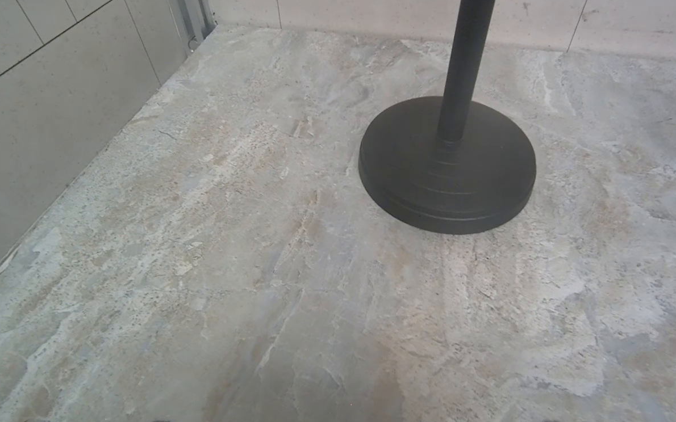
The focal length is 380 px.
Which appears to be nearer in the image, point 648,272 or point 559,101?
point 648,272

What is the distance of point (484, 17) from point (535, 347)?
152 mm

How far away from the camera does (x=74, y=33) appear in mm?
311

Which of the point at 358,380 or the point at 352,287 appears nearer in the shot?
the point at 358,380

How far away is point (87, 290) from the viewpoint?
210mm

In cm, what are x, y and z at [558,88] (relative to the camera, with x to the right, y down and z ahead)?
(18.4, -9.5, 31.1)

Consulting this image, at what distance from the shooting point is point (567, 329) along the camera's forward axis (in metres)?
0.177

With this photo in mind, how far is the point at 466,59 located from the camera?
0.208 m

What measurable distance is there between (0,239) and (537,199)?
0.337 m

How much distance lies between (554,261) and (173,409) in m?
0.201

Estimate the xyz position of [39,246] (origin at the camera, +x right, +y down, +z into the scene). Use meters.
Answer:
(-0.177, 0.020, 0.234)

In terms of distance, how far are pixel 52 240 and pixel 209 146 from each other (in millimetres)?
109

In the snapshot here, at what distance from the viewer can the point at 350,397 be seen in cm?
16.3

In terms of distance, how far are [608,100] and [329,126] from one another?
0.225 metres

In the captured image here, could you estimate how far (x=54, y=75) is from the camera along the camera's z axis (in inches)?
11.60

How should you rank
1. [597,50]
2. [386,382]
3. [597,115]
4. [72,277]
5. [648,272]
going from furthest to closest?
1. [597,50]
2. [597,115]
3. [72,277]
4. [648,272]
5. [386,382]

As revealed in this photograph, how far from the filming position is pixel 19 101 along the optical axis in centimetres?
27.2

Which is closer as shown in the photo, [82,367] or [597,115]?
[82,367]

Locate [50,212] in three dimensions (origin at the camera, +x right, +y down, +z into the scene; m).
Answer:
(-0.183, 0.001, 0.251)

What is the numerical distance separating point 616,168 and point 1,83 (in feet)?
1.351

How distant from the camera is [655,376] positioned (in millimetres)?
160

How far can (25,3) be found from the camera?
0.916 ft

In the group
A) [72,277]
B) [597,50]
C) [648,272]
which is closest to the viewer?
[648,272]
